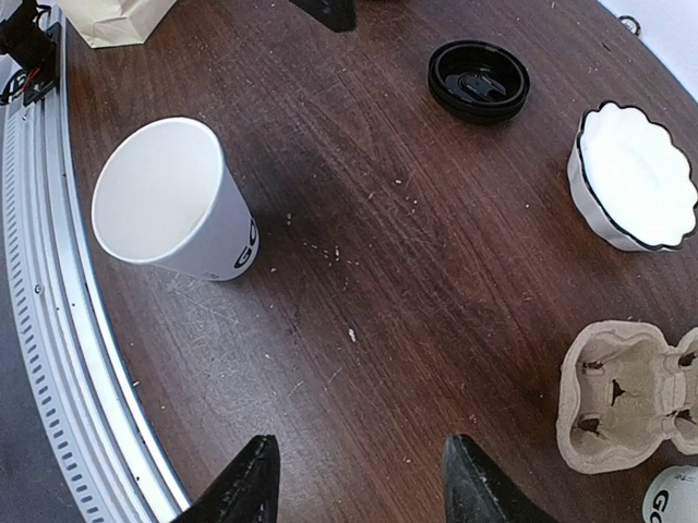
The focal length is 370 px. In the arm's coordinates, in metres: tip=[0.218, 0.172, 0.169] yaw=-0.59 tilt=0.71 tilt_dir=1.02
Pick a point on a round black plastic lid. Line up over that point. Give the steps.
Round black plastic lid: at (478, 81)
Where the gripper would land: (368, 403)
Offset right in the image ≈ 0.107 m
Offset up in the image ≈ 0.261 m
Image right, in the arm's axes = (cos(yaw), sin(yaw)) = (cos(-0.59), sin(-0.59)) = (0.831, -0.556)
Image up, in the arm's axes = (-sin(yaw), cos(yaw)) = (0.556, 0.831)
Move = offset right × image right + offset up × image up = 0.107 × (0.831, -0.556) + 0.261 × (0.556, 0.831) = (0.234, 0.157) m
Goal = tip + move = (0.218, 0.172) + (0.234, 0.157) = (0.452, 0.329) m
Distance to move = √(0.234² + 0.157²) = 0.282 m
Lined up to begin with (within 0.02 m)? 0.282 ≥ 0.02, so no
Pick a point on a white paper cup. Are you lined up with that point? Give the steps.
White paper cup: at (170, 209)
Where the gripper would land: (368, 403)
Offset right in the image ≈ -0.101 m
Offset up in the image ≈ 0.104 m
Image right, in the arm's axes = (cos(yaw), sin(yaw)) = (cos(-0.59), sin(-0.59)) = (0.831, -0.556)
Image up, in the arm's axes = (-sin(yaw), cos(yaw)) = (0.556, 0.831)
Move = offset right × image right + offset up × image up = -0.101 × (0.831, -0.556) + 0.104 × (0.556, 0.831) = (-0.026, 0.143) m
Goal = tip + move = (0.218, 0.172) + (-0.026, 0.143) = (0.192, 0.315) m
Distance to move = √((-0.026)² + 0.143²) = 0.145 m
Lined up (within 0.02 m)? 0.145 ≥ 0.02, so no
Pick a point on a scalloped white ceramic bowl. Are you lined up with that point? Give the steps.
Scalloped white ceramic bowl: at (630, 185)
Where the gripper would land: (368, 403)
Offset right in the image ≈ 0.247 m
Offset up in the image ≈ 0.164 m
Image right, in the arm's axes = (cos(yaw), sin(yaw)) = (cos(-0.59), sin(-0.59)) = (0.831, -0.556)
Image up, in the arm's axes = (-sin(yaw), cos(yaw)) = (0.556, 0.831)
Move = offset right × image right + offset up × image up = 0.247 × (0.831, -0.556) + 0.164 × (0.556, 0.831) = (0.296, -0.001) m
Goal = tip + move = (0.218, 0.172) + (0.296, -0.001) = (0.514, 0.171) m
Distance to move = √(0.296² + (-0.001)²) = 0.296 m
Lined up (within 0.02 m)? 0.296 ≥ 0.02, so no
